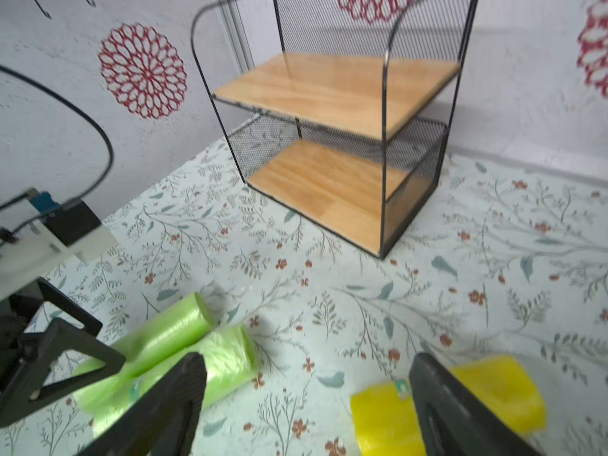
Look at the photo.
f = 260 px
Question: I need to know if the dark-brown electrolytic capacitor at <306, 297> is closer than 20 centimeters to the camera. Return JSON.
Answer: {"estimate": null}

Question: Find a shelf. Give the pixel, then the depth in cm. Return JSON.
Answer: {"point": [340, 91], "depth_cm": 28.9}

